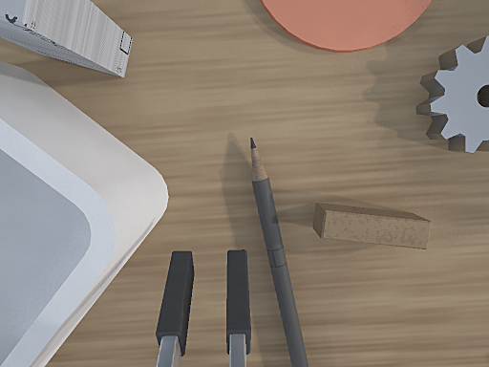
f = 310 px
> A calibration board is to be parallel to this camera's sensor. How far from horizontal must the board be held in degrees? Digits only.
8
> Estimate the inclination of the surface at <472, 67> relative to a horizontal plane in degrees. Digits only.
0
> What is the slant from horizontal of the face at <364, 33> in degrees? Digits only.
0
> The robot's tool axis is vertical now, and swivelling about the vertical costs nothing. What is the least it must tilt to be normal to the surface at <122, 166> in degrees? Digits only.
90
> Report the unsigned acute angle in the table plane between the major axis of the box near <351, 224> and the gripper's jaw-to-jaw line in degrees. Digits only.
7
